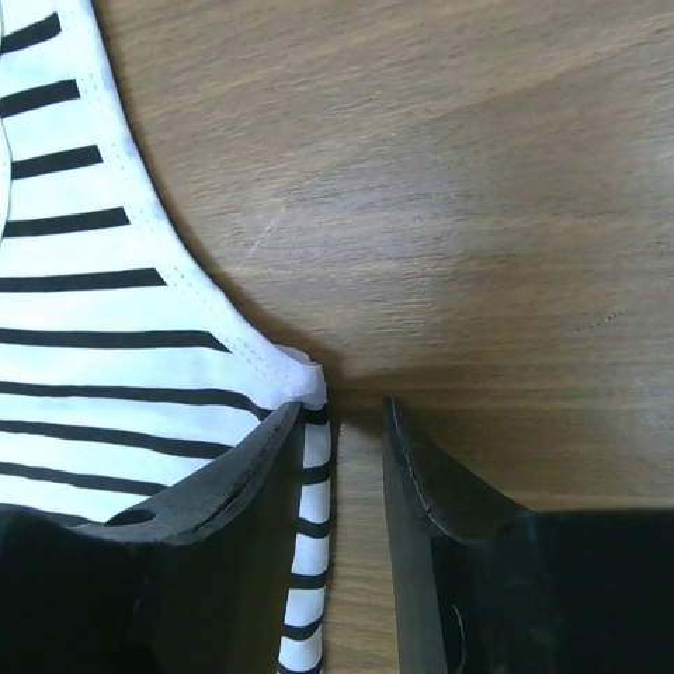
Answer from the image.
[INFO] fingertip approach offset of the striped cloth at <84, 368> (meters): 0.024
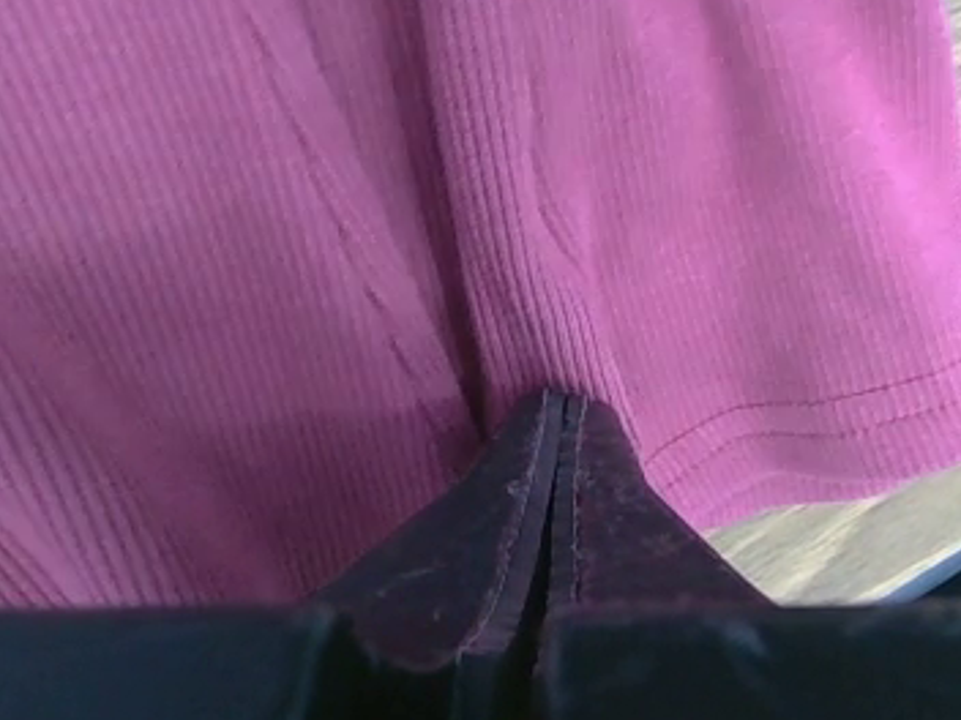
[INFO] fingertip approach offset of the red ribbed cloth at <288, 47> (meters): 0.015
